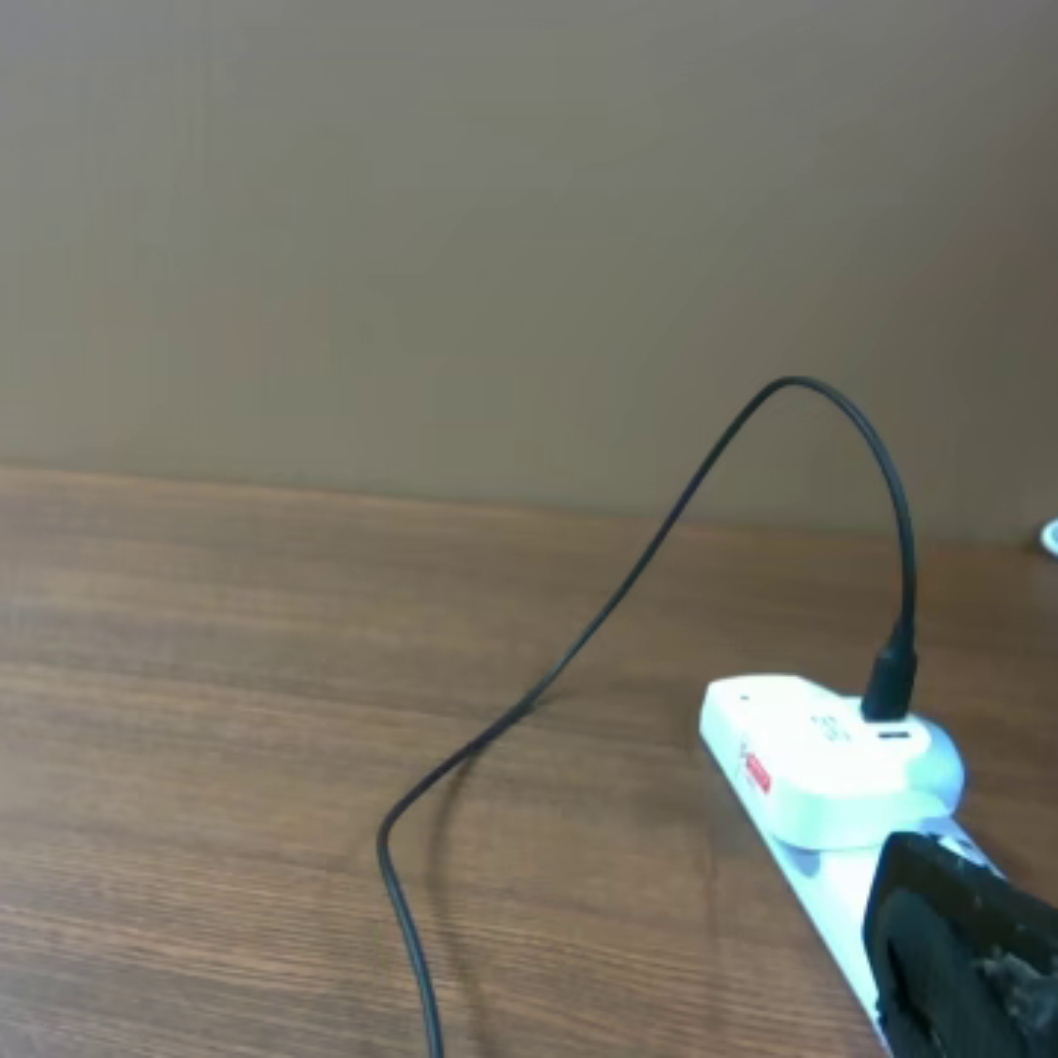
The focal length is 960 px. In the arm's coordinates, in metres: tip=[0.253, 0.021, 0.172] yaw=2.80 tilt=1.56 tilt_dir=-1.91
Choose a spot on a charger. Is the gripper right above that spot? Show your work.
Charger: pixel (891, 683)
Where the gripper would land: below the image
Offset right in the image ≈ 0.167 m
Offset up in the image ≈ 0.203 m
Image right, in the arm's axes = (cos(yaw), sin(yaw)) = (cos(2.80), sin(2.80)) = (-0.942, 0.335)
Image up, in the arm's axes = (-sin(yaw), cos(yaw)) = (-0.335, -0.942)
Move = offset right * image right + offset up * image up = 0.167 * (-0.942, 0.335) + 0.203 * (-0.335, -0.942) = (-0.225, -0.135) m
Target = tip + move = (0.253, 0.021) + (-0.225, -0.135) = (0.028, -0.114) m
Length of the move = sqrt((-0.225)^2 + (-0.135)^2) = 0.262 m
Lined up (within 0.02 m)? 0.262 >= 0.02, so no
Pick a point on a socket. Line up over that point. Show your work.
Socket: pixel (818, 771)
Where the gripper would land: below the image
Offset right in the image ≈ 0.136 m
Offset up in the image ≈ 0.177 m
Image right, in the arm's axes = (cos(yaw), sin(yaw)) = (cos(2.80), sin(2.80)) = (-0.942, 0.335)
Image up, in the arm's axes = (-sin(yaw), cos(yaw)) = (-0.335, -0.942)
Move = offset right * image right + offset up * image up = 0.136 * (-0.942, 0.335) + 0.177 * (-0.335, -0.942) = (-0.187, -0.121) m
Target = tip + move = (0.253, 0.021) + (-0.187, -0.121) = (0.066, -0.100) m
Length of the move = sqrt((-0.187)^2 + (-0.121)^2) = 0.223 m
Lined up before the move (within 0.02 m)? 0.223 >= 0.02, so no
